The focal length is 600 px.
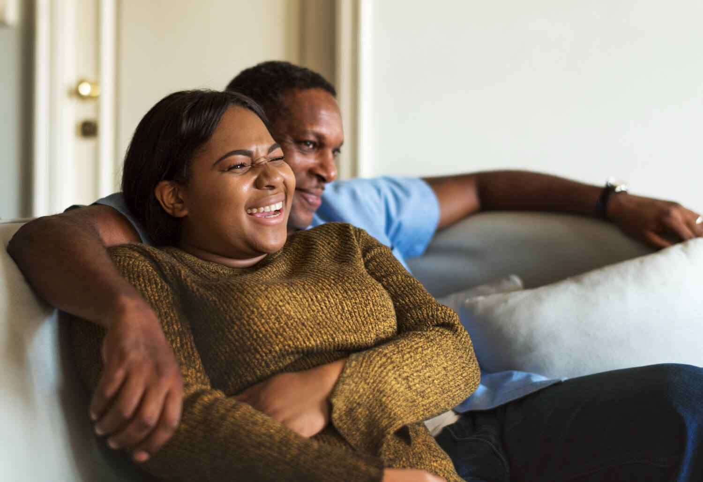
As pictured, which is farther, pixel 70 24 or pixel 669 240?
pixel 70 24

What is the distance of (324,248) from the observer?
1100 millimetres

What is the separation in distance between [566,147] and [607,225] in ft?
1.38

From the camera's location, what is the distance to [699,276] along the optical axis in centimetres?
134

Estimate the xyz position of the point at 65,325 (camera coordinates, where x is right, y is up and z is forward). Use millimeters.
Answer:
(-463, -137, 978)

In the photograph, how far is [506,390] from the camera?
1232mm

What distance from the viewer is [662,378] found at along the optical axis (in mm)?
1002

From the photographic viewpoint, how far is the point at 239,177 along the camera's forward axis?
3.36ft

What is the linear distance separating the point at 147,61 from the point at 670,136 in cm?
197

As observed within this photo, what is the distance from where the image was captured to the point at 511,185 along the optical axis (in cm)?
172

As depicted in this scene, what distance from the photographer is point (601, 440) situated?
99cm

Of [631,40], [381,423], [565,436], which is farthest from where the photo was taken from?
[631,40]

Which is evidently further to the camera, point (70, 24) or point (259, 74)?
point (70, 24)

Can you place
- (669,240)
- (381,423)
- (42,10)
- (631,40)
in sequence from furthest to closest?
(42,10), (631,40), (669,240), (381,423)

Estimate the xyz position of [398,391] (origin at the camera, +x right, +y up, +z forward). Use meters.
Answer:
(0.07, -0.22, 0.88)

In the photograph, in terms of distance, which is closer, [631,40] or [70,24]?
[631,40]

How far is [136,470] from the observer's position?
3.18 feet

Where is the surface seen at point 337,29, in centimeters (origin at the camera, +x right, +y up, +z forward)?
(-5, 75, 215)

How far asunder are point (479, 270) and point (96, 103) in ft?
5.95

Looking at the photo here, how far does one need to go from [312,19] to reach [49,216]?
1.55 m

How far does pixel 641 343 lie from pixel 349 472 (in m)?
0.85

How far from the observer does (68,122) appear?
2525 millimetres

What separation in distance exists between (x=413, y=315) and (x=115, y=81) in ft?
6.74
